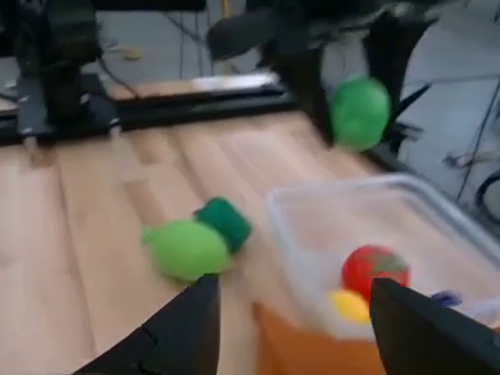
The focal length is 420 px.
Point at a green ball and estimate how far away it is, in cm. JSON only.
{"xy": [187, 245], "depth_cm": 35.7}
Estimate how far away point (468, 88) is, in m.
3.465
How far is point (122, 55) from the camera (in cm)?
327.0
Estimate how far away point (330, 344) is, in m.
0.264
